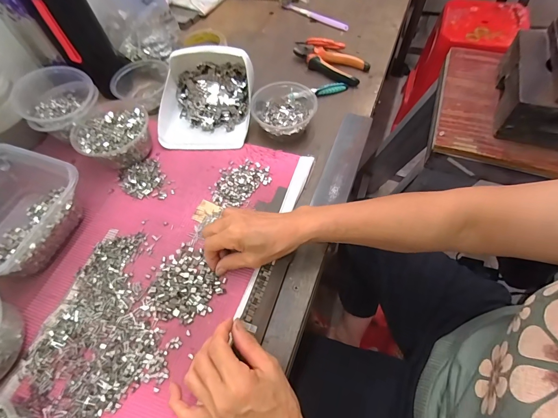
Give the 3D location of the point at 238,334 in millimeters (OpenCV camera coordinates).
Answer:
(-43, 131, 322)

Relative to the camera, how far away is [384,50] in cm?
63.1

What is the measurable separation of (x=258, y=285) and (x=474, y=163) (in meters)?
0.444

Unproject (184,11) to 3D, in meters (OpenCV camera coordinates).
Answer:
(-0.225, -0.471, 0.737)

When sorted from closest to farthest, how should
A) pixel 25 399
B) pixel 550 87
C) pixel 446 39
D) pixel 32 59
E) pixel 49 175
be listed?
pixel 25 399, pixel 49 175, pixel 550 87, pixel 32 59, pixel 446 39

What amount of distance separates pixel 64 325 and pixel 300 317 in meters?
0.289

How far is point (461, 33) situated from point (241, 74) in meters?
0.984

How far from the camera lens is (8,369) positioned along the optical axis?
357 mm

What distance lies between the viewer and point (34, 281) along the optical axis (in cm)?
40.6

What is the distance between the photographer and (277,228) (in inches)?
14.06

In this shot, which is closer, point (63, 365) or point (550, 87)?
point (63, 365)

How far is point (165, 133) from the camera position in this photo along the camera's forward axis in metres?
0.517

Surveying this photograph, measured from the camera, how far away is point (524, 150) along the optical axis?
0.525m

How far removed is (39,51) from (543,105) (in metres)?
0.828

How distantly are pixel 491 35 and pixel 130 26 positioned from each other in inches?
45.10

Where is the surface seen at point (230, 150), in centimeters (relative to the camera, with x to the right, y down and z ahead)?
(-8.0, -9.6, 50.7)

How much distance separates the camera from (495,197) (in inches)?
13.36

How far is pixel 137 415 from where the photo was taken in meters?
0.330

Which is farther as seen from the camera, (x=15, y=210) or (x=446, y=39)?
(x=446, y=39)

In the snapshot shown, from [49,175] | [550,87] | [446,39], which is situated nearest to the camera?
[49,175]

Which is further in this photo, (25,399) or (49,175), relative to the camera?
(49,175)

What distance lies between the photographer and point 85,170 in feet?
1.641

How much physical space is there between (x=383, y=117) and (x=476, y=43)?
441 millimetres
